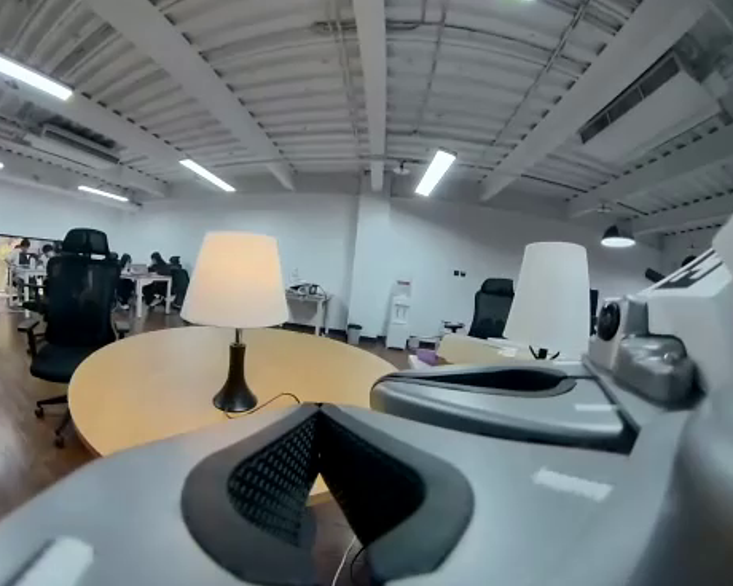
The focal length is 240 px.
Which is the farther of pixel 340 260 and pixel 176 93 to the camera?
pixel 340 260

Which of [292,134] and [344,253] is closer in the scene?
[292,134]

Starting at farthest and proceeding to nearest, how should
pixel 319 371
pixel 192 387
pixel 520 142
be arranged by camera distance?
pixel 520 142
pixel 319 371
pixel 192 387

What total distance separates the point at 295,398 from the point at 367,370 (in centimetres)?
33.7

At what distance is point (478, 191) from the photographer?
4.127 metres

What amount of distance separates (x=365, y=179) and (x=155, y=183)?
4577mm

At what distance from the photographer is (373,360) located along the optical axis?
0.935 metres

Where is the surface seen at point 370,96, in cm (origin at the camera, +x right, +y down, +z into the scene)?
(10.6, -167.6, 172.3)

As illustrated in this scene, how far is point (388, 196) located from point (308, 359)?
3813mm

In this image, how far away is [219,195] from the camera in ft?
13.507

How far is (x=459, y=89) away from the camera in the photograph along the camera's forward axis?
1.928 metres

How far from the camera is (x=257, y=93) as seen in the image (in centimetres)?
195.3

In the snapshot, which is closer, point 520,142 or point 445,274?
point 520,142

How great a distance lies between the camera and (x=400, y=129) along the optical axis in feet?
9.009

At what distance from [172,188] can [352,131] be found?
4374mm

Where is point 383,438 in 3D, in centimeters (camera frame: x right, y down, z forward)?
(0.8, 5.2, 8.1)

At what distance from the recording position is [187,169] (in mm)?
3494

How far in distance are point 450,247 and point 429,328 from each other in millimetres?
1470

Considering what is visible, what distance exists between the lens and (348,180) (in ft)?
13.760

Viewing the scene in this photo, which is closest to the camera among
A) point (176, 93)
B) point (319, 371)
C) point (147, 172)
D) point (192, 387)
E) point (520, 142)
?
point (192, 387)

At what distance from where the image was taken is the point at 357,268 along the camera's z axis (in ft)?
13.544

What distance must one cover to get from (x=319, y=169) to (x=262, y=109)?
1.838 m

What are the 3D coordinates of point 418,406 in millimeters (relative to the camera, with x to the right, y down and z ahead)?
(25, 53, 108)
